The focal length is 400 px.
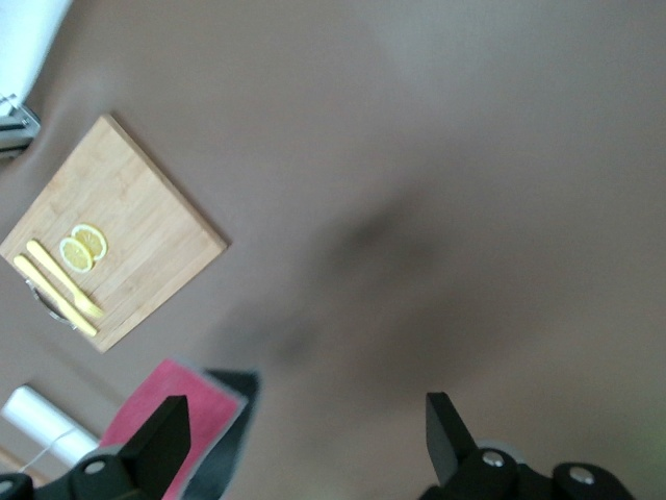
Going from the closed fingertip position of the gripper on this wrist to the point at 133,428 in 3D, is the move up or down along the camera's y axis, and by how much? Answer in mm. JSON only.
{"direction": "down", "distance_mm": 65}

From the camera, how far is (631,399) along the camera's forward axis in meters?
0.536

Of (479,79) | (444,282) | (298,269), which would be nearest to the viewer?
(479,79)

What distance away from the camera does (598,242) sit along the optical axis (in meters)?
0.472

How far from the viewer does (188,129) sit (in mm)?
524

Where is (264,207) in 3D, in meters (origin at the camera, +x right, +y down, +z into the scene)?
(-0.095, -0.059, 0.543)

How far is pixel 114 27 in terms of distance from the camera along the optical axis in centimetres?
49.6

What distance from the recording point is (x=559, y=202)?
0.465 metres

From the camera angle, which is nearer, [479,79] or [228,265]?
[479,79]

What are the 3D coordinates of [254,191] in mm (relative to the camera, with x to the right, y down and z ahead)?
(-108, -81, 537)

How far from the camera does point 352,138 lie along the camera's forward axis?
19.16 inches

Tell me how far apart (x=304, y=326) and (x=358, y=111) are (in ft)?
1.022

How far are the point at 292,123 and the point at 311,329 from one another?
293 mm

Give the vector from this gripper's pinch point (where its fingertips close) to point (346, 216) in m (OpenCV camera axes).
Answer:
(0.024, -0.106, 0.361)

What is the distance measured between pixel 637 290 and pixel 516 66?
0.304m

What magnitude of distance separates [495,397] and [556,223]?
26.7 centimetres

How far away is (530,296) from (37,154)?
717 mm

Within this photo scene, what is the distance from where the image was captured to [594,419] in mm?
558

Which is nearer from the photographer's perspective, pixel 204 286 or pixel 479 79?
pixel 479 79

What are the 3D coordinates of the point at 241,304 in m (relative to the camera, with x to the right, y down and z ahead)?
(-0.141, 0.080, 0.608)

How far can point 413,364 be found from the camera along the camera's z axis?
0.585 meters

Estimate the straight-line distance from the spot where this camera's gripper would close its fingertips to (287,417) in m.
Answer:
0.559

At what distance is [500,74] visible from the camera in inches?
16.96

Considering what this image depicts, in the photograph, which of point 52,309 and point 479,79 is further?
point 52,309

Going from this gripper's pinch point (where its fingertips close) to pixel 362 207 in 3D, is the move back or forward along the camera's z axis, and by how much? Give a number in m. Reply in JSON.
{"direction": "forward", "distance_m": 0.352}

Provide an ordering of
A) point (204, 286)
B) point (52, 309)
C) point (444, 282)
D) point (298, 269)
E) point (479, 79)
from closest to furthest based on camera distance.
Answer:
point (479, 79) → point (444, 282) → point (298, 269) → point (204, 286) → point (52, 309)

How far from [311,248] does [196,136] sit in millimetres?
211
